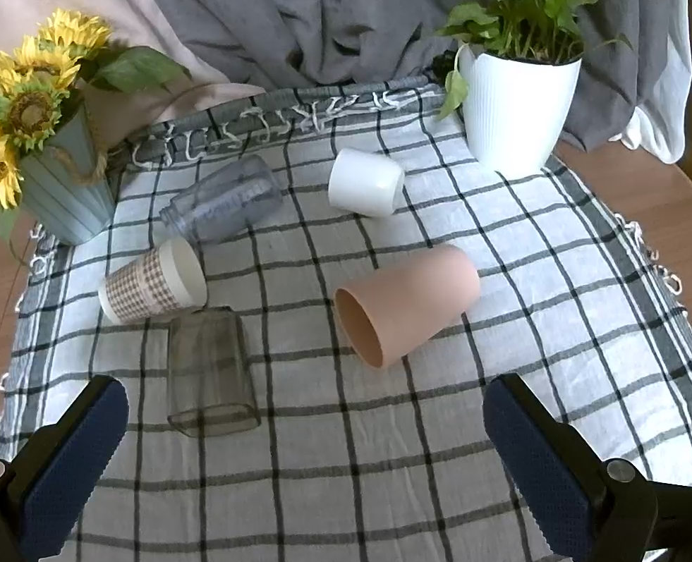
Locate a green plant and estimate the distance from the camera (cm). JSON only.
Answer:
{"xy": [518, 107], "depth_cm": 40.5}

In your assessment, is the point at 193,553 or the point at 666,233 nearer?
the point at 193,553

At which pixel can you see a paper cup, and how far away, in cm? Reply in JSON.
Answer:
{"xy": [151, 281], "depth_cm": 36.6}

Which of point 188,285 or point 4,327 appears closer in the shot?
point 188,285

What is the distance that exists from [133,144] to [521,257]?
52.4cm

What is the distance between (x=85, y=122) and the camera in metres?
0.402

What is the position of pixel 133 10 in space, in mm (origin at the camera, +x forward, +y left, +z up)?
(420, 260, 338)

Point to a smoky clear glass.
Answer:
[212,373]

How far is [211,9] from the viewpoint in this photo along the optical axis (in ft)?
1.426

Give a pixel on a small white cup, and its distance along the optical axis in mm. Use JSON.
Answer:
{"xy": [365, 182], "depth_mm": 426}

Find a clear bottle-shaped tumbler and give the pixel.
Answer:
(223, 201)

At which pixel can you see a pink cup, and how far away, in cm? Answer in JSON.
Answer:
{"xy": [405, 306], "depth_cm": 32.2}

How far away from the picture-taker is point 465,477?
297 millimetres

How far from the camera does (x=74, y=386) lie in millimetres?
363

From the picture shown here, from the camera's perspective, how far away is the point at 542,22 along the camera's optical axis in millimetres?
368

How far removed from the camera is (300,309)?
40.3cm

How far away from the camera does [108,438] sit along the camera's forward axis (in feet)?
0.295

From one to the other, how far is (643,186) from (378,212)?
36.7 cm

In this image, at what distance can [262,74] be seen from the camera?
0.585 meters

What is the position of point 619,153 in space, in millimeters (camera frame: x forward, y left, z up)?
(508, -392, 171)

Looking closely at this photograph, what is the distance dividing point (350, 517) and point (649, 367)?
0.951 feet

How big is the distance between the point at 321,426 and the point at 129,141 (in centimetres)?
47.5

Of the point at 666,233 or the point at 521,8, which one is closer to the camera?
the point at 521,8
